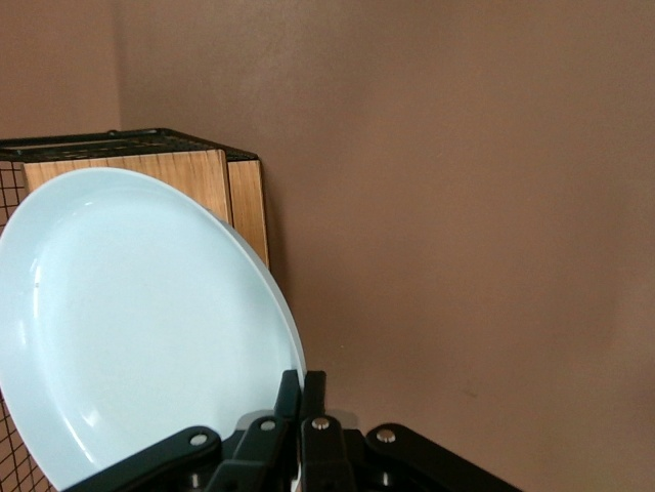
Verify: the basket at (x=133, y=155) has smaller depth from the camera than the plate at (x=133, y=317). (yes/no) no
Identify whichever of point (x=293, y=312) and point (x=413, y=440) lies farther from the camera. point (x=293, y=312)
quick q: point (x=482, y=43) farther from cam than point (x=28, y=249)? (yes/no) yes
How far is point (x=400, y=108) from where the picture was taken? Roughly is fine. about 44 cm
